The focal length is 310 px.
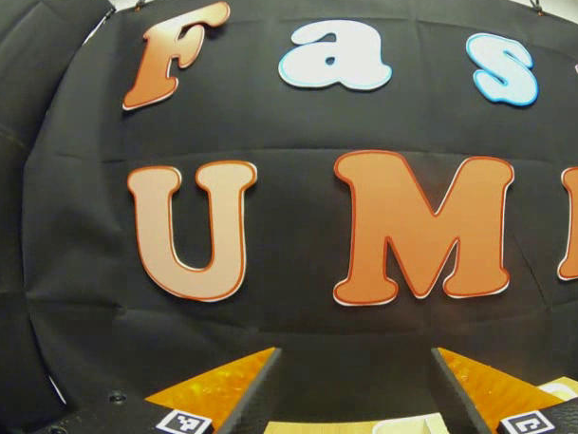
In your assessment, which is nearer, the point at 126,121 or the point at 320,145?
the point at 320,145

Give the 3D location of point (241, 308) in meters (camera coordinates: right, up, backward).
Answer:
(-0.100, -0.201, -0.571)

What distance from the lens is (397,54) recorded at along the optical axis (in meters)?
0.533

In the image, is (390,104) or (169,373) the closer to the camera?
(390,104)

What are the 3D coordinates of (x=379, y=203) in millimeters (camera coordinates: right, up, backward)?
(154, 26, -504)

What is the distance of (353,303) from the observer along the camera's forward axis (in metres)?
0.516

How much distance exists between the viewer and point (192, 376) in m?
0.601

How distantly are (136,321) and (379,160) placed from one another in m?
0.678

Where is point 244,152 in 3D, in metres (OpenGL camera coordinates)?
(-0.088, 0.137, -0.564)

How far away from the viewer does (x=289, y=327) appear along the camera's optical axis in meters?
0.551

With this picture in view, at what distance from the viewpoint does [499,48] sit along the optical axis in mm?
492

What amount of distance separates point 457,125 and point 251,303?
0.564 m

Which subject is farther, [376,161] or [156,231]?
[156,231]

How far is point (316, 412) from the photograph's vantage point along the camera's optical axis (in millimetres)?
548

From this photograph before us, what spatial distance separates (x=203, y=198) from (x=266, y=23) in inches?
19.39

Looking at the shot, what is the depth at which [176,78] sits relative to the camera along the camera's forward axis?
0.616 meters

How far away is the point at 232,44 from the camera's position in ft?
1.976

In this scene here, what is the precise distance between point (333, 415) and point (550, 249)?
2.052ft

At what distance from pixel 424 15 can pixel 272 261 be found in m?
0.741

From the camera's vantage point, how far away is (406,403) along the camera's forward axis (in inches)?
20.12

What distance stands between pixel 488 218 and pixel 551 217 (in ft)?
0.548
